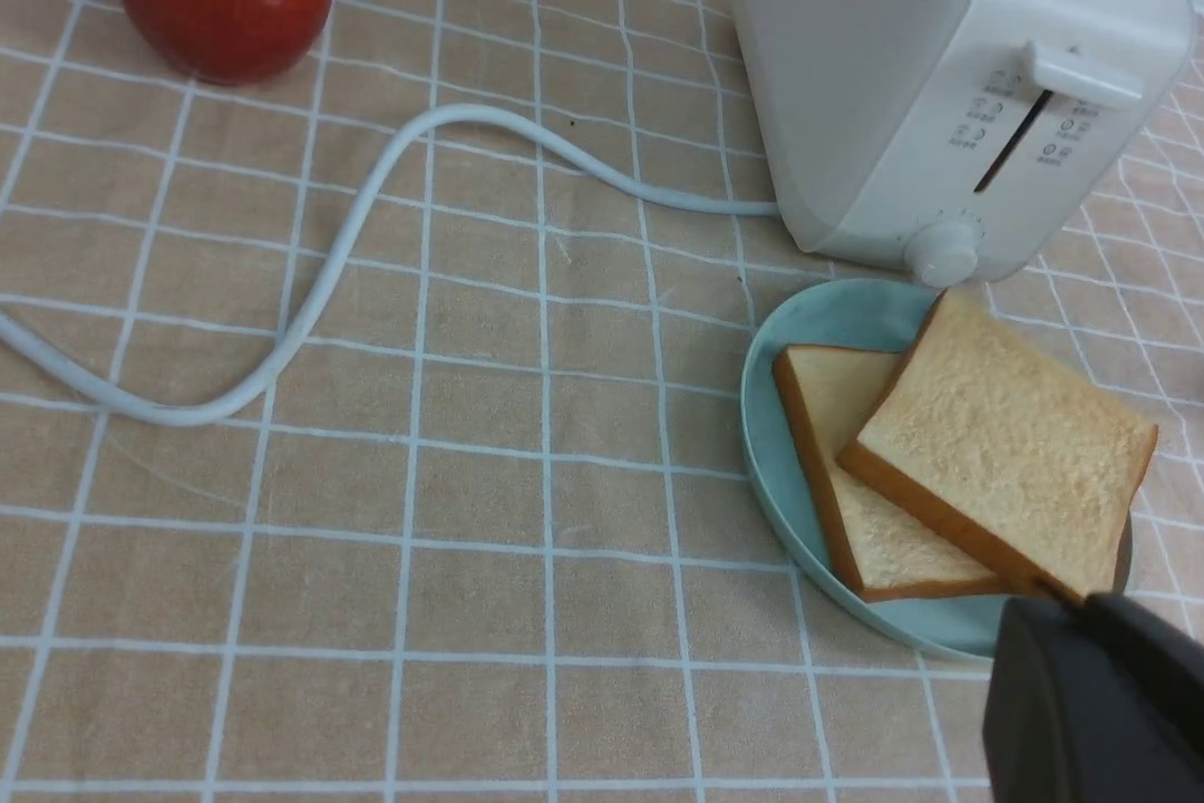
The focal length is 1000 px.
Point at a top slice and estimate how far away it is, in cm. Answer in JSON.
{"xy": [998, 444], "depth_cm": 40.7}
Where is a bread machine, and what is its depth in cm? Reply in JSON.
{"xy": [953, 109], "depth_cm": 40.7}
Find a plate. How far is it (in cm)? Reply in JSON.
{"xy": [860, 313], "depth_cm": 47.2}
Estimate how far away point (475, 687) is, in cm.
31.9
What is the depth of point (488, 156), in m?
0.447
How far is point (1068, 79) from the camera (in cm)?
38.8
